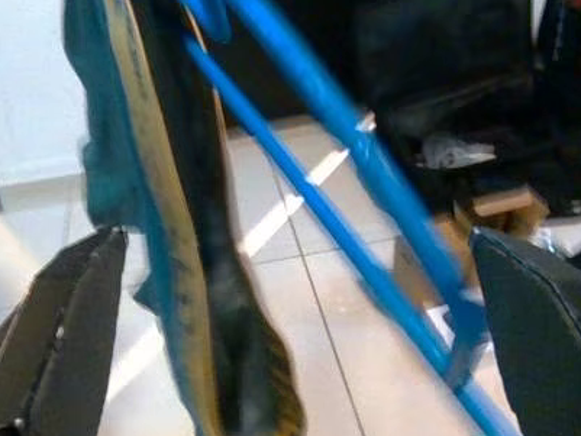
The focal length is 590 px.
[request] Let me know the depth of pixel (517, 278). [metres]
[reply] It's about 0.100 metres away.
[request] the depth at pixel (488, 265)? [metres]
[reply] 0.114 metres, roughly.
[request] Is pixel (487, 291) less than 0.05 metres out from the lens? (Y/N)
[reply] N
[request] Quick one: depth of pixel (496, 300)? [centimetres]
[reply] I'd say 11.5 centimetres.
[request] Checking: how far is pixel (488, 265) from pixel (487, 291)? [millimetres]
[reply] Just about 5 millimetres.
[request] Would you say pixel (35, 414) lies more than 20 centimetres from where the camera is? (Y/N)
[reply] N
